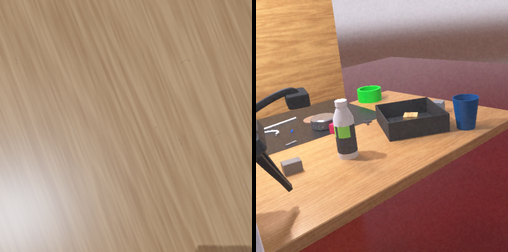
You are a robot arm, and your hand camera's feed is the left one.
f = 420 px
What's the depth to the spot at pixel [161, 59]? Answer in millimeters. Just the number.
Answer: 201
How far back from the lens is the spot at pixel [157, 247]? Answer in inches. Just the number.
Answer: 7.6
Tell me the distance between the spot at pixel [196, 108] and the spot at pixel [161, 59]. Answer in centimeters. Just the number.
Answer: 2.9
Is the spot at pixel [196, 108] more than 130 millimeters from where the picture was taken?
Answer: Yes.
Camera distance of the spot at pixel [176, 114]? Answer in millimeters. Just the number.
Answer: 198
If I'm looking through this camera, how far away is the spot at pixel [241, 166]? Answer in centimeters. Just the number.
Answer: 19.2
